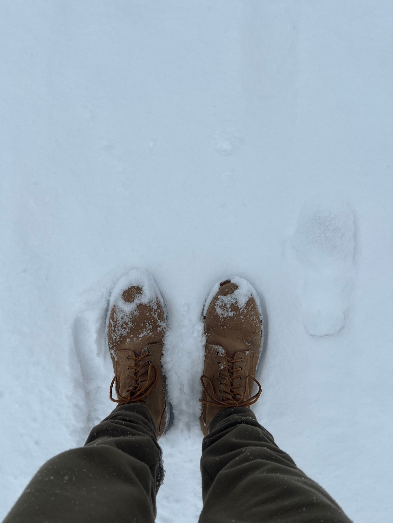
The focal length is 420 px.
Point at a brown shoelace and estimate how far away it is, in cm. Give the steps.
Position in the image: (229, 387)
Endpoints: (200, 381), (260, 393)
Size in the image = √((260 - 200)² + (393 - 381)²) = 61 px
True size ≈ 10.4 cm
Depth = focal length · true size / size in the image = 420 · 10.4 / 61 = 71.6 cm
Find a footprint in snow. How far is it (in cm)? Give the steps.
Position in the image: (325, 263)
Endpoints: (324, 334), (326, 196)
Size in the image = √((326 - 324)² + (334 - 196)²) = 138 px
True size ≈ 23.6 cm
Depth = focal length · true size / size in the image = 420 · 23.6 / 138 = 71.8 cm
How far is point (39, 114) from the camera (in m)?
0.73
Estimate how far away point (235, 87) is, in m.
0.72
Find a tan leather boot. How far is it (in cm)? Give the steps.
Position in the image: (138, 345)
Endpoints: (130, 271), (157, 435)
Size in the image = √((157 - 130)² + (435 - 271)²) = 166 px
True size ≈ 29.4 cm
Depth = focal length · true size / size in the image = 420 · 29.4 / 166 = 74.4 cm
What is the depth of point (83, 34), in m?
0.72
